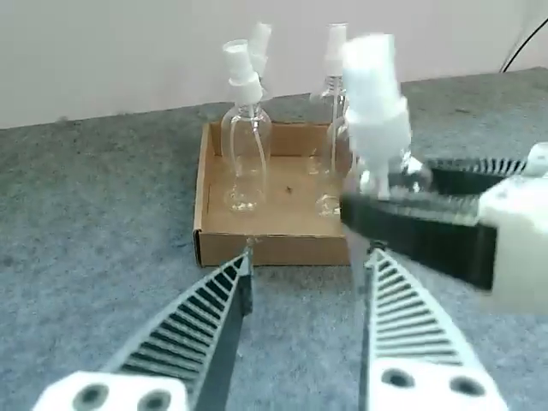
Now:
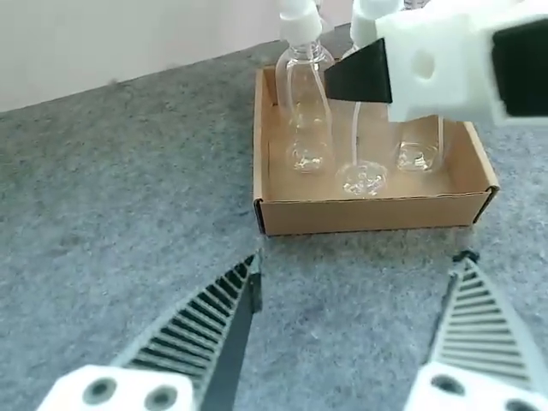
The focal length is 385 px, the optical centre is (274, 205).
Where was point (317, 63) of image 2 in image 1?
[256, 122]
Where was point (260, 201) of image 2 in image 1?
[199, 231]
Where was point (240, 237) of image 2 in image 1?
[176, 266]
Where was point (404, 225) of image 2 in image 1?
[322, 262]
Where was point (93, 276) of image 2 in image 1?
[24, 296]
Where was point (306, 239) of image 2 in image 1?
hidden
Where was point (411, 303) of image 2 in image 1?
[325, 327]
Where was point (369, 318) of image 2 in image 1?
[289, 339]
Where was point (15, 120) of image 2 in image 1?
out of view
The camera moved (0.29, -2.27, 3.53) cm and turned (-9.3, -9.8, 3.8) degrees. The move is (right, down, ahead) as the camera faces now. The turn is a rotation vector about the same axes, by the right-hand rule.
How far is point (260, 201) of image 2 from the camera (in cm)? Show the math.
Same point in image 1: (199, 231)
Lens distortion: small
Without the rotation = (199, 231) rotated by (9.3, 9.8, -3.8) degrees = (266, 171)
Shift in y = 171 - 201 = -30 px
Pixels from centre = 171 - 205 = -34 px
Depth = (focal length × move down - pixels from centre × move ahead) / shift = (385 × (-2.27) - (-34) × 3.53) / (-30) = (-873.95 - (-120.02)) / (-30) = -753.93 / (-30) = 25.1 cm
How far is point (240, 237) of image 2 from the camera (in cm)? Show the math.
Same point in image 1: (176, 266)
Lens distortion: small
Without the rotation = (176, 266) rotated by (9.3, 9.8, -3.8) degrees = (247, 206)
Shift in y = 206 - 237 = -31 px
Pixels from centre = 206 - 205 = 1 px
Depth = (focal length × move down - pixels from centre × move ahead) / shift = (385 × (-2.27) - 1 × 3.53) / (-31) = (-873.95 - 3.53) / (-31) = -877.48 / (-31) = 28.3 cm
